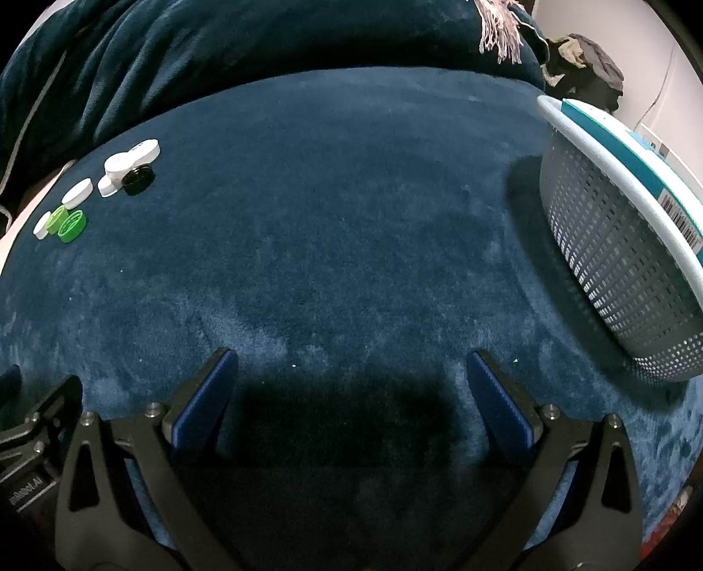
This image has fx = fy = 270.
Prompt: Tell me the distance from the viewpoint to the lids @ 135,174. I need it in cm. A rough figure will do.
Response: 15 cm

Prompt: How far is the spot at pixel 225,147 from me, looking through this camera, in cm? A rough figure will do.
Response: 17 cm

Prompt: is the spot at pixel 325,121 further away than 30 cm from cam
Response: Nope

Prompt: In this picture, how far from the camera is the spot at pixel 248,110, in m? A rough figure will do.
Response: 0.21 m

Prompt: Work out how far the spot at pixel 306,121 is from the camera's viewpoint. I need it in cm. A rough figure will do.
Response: 19 cm

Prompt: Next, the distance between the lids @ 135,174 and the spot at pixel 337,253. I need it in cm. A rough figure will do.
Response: 18 cm

